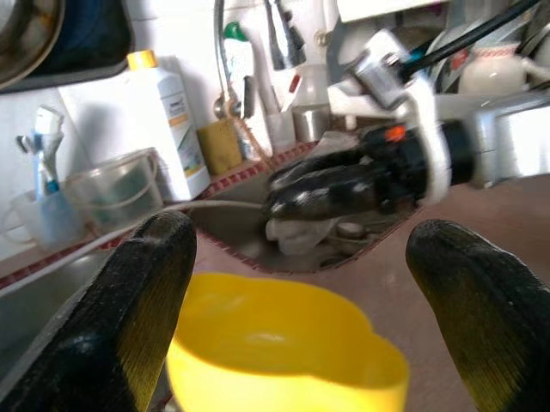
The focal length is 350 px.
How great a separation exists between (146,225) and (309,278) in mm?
255

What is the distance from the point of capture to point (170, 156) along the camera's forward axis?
0.530 meters

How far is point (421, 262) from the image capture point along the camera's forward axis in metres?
0.093

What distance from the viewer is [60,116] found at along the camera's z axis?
17.39 inches

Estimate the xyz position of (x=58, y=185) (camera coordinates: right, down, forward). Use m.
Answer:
(-0.299, -0.025, 0.473)

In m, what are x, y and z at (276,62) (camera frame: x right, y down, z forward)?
(0.000, -0.211, 0.514)

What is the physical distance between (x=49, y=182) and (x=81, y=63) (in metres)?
0.171

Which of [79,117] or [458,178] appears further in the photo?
[79,117]

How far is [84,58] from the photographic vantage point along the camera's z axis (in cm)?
47.8

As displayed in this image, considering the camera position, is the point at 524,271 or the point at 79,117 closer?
the point at 524,271

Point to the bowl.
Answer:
(284, 342)

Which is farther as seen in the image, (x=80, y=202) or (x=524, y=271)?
(x=80, y=202)

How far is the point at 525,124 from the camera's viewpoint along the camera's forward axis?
21.9cm

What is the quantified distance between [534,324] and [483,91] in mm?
587

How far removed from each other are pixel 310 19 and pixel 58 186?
2.017 ft

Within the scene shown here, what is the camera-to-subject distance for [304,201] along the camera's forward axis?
224mm

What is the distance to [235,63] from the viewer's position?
2.037 ft

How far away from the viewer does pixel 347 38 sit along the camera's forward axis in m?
0.807
